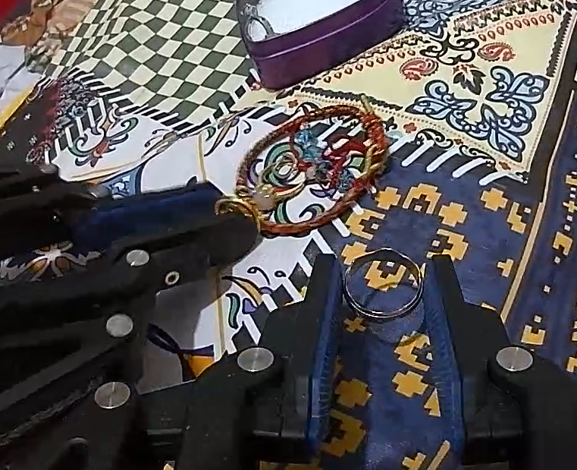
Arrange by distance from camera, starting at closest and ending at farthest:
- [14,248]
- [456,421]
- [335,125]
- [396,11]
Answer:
[456,421] → [14,248] → [335,125] → [396,11]

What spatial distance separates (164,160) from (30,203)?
7.7 centimetres

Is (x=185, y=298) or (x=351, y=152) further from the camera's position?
(x=351, y=152)

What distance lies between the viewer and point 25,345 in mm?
103

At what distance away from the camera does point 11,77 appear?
72.8cm

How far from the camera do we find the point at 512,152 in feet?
0.56

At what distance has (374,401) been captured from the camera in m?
0.12

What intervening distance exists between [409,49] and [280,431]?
0.18 meters

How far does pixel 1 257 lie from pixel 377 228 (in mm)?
133

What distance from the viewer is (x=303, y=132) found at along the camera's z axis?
0.641ft

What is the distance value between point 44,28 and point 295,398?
0.97 meters

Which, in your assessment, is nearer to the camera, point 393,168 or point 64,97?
point 393,168

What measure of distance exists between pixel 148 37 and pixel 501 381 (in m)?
0.33

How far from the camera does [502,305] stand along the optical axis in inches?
5.17

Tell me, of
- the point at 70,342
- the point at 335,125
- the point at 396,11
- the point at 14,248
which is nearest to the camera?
the point at 70,342

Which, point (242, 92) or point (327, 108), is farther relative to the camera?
point (242, 92)

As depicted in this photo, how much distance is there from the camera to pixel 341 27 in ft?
0.75

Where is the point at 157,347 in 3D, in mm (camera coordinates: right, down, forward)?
(-44, 38, 148)

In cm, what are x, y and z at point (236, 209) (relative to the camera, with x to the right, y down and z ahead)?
(-1.9, -0.9, 17.2)

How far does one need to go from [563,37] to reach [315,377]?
8.20 inches

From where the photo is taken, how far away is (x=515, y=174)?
16.0 cm

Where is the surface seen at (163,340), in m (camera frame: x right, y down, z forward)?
(-0.042, 0.035, 0.150)

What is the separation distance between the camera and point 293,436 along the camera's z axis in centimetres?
7.3
